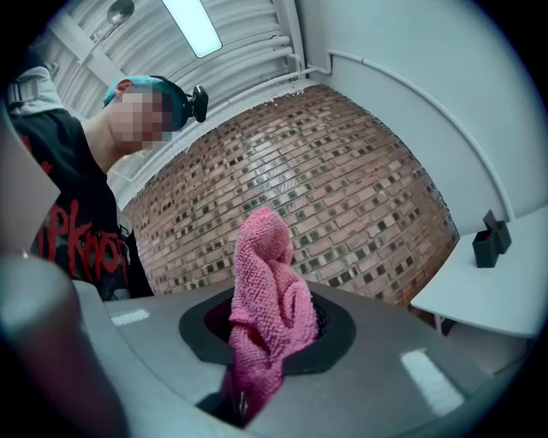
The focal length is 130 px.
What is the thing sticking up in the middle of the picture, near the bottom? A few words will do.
A pink cloth
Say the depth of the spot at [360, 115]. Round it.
75 centimetres
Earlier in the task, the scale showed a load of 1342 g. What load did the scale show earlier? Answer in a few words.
1342 g
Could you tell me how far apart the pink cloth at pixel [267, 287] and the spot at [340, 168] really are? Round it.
79 centimetres
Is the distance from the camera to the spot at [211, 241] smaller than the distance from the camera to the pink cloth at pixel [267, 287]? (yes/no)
no
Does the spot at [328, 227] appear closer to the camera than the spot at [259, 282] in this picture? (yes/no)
no
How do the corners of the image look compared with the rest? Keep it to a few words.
Dark, with heavy vignetting
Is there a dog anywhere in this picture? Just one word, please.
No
